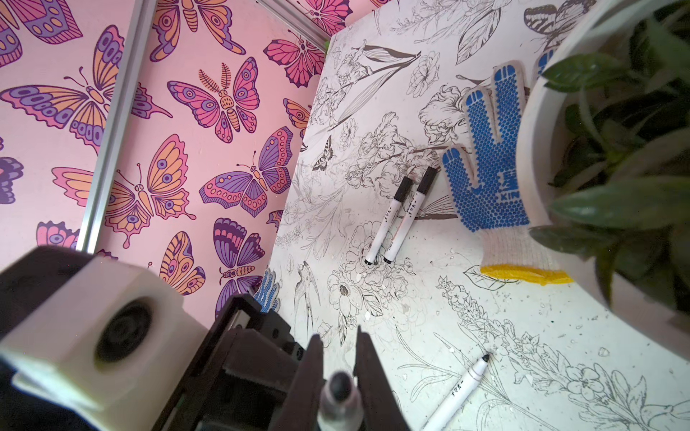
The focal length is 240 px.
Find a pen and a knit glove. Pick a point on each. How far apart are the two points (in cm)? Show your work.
Pen: at (406, 183), depth ≈ 34.8 cm
Knit glove: at (480, 169), depth ≈ 27.4 cm
Difference in the image plane ≈ 6.4 cm
Depth difference = 34.8 − 27.4 = 7.4 cm
Total distance = √(difference in the image plane² + depth difference²) = √(6.4² + 7.4²) = 9.8 cm
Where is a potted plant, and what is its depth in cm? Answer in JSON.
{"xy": [605, 138], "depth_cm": 9.8}
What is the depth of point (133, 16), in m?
0.476
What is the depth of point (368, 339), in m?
0.086
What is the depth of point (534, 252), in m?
0.218
